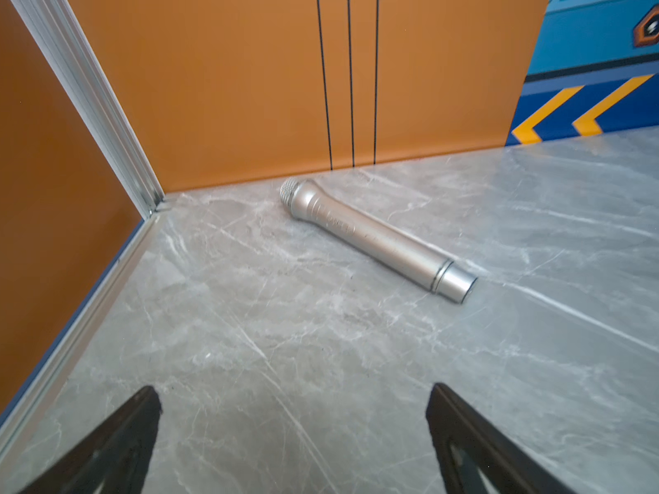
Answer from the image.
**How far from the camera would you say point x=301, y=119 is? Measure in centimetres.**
~43.0 centimetres

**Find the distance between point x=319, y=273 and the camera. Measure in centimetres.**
~29.2 centimetres

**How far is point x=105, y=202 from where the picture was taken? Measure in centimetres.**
~39.3 centimetres

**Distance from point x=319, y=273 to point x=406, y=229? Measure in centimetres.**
~11.4 centimetres

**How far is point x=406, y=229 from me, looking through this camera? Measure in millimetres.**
~330 millimetres

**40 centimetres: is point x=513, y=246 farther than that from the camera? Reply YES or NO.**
NO

